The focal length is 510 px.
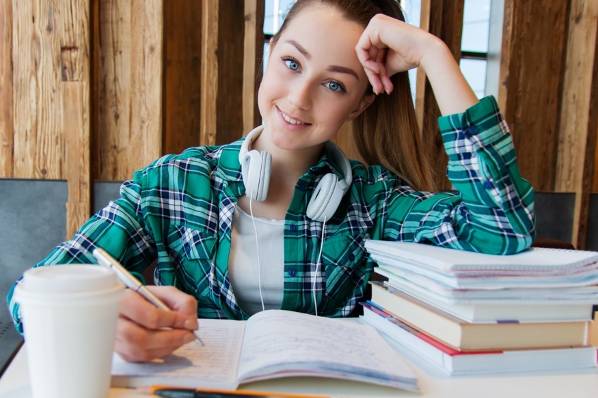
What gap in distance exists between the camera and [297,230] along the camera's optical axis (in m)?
1.21

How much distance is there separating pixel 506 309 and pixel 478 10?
2.64m

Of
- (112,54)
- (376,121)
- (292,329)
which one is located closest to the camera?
(292,329)

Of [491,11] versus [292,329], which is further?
[491,11]

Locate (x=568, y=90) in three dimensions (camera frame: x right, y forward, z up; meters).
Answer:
(1.46, 2.78, 0.59)

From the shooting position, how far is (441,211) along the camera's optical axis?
1175 mm

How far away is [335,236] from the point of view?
4.07 feet

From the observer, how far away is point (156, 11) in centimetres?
205

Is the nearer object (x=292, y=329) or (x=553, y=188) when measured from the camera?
(x=292, y=329)

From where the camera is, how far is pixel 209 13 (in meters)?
2.12

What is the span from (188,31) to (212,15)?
374 millimetres

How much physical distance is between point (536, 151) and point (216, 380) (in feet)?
8.76

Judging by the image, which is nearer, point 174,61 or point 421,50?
point 421,50

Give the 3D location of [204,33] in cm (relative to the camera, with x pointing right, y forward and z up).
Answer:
(-40, 215, 70)

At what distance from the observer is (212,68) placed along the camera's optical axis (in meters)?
2.14

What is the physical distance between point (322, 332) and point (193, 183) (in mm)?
612

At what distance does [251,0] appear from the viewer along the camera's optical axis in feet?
7.16

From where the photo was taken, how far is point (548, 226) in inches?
105

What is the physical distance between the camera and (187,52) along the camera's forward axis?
245 centimetres

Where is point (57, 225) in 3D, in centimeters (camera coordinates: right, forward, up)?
(-90, 188, -10)

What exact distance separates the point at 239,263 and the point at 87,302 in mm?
694

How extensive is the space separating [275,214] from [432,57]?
52 centimetres

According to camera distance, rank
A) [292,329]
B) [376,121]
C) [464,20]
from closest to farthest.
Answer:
[292,329] < [376,121] < [464,20]
